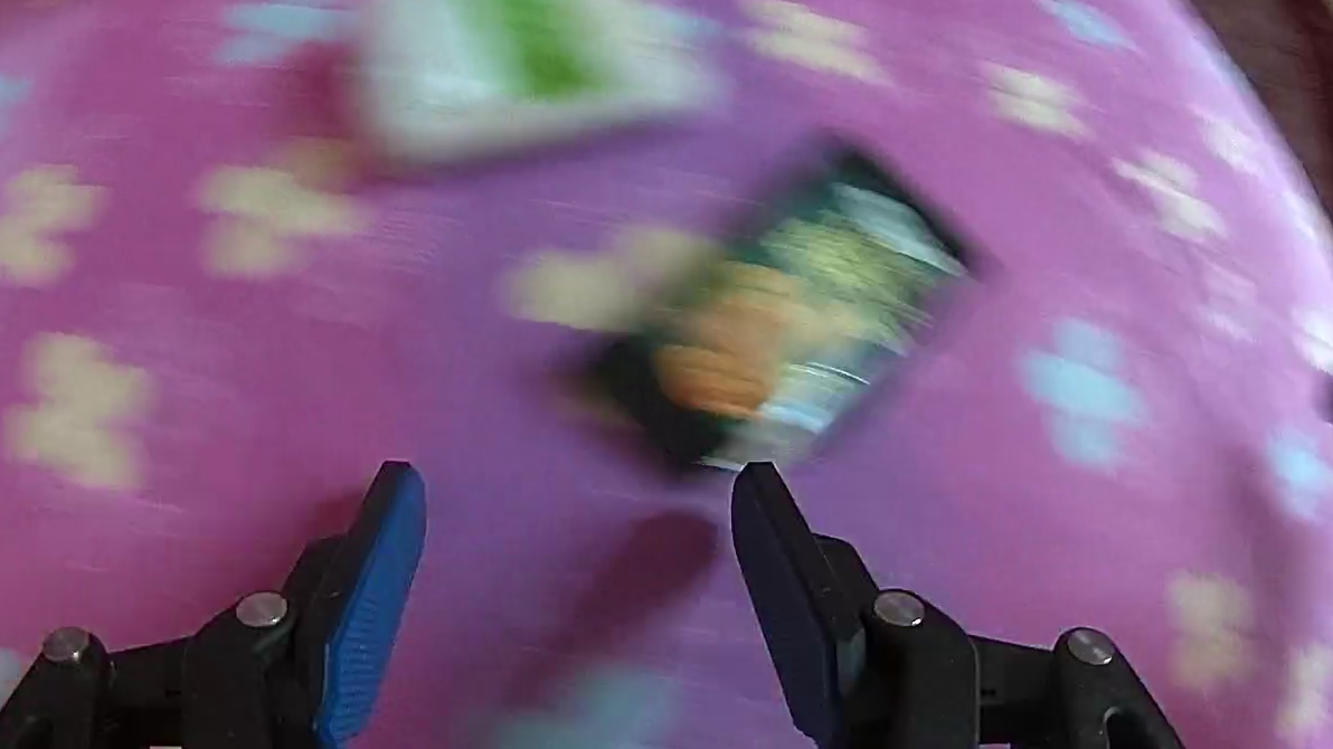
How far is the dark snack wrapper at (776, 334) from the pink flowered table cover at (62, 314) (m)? Looks like 0.174 m.
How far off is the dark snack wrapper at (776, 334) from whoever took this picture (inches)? About 5.7 in from the camera.
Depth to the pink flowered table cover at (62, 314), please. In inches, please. Maybe 5.5 in.
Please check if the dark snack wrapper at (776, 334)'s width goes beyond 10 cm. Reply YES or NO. NO.
